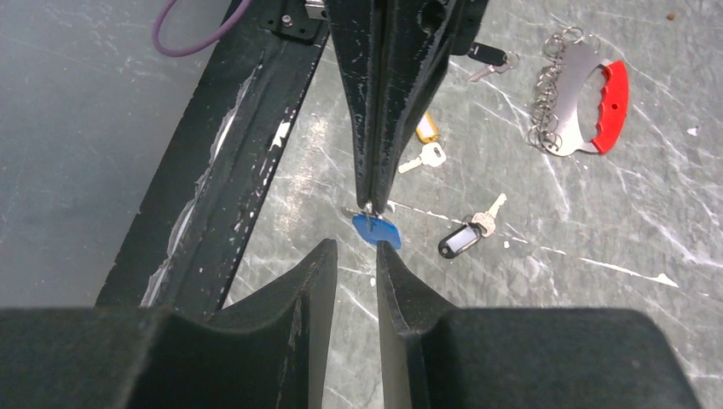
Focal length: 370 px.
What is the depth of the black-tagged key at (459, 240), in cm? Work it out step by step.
Actual size ~ 4.7 cm
Edges: (440, 254), (478, 228)
Apparent size = sqrt((478 - 440)**2 + (254 - 228)**2) = 46 px
Depth = focal length * actual size / apparent size = 370 * 4.7 / 46 = 37.8 cm
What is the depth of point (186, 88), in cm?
42.0
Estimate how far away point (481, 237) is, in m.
0.382
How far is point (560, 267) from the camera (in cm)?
37.5
